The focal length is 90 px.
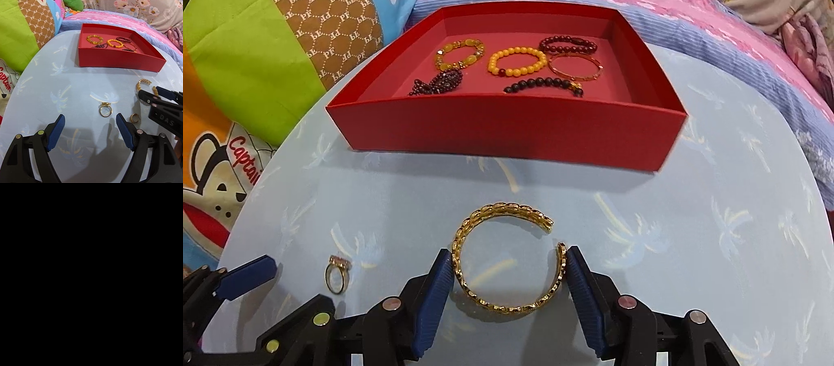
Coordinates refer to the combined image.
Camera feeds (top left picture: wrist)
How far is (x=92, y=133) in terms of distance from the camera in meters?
0.119

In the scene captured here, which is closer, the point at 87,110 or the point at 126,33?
the point at 87,110

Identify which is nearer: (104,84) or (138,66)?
(104,84)

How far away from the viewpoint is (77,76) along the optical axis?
17.4cm

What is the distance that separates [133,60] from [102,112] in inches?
5.36

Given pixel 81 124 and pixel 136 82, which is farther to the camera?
pixel 136 82

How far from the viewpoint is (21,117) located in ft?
0.378

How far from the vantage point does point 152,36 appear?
0.380 meters

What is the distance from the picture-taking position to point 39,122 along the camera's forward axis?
0.385 feet

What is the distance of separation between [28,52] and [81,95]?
220mm

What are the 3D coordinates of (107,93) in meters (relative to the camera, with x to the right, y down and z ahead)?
(0.029, 0.003, 0.157)

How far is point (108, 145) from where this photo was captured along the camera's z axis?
10.9 centimetres

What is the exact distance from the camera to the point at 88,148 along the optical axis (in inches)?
4.15

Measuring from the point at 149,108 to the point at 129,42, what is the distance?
0.937ft

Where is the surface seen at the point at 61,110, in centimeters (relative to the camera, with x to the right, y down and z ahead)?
(-4.9, 3.1, 13.4)

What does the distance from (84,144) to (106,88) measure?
10.6 cm

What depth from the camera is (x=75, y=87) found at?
0.159m
